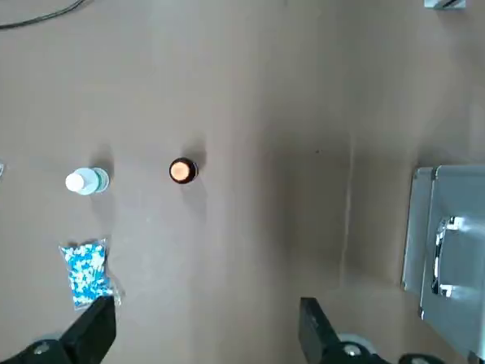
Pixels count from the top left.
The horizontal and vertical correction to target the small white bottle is 22.7cm left and 3.5cm up.
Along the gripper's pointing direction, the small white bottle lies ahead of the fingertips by 36.5cm.
